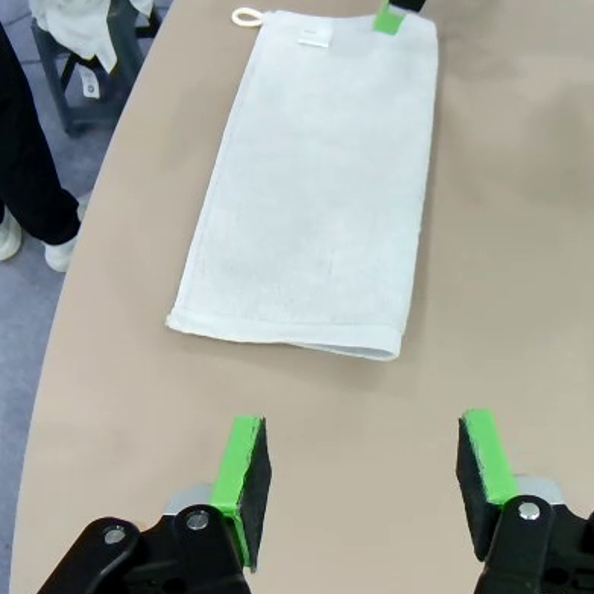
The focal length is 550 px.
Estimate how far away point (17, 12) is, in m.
1.669
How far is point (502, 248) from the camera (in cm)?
44.4
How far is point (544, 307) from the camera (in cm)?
42.8
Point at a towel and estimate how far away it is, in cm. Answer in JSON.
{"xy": [306, 242], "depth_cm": 43.2}
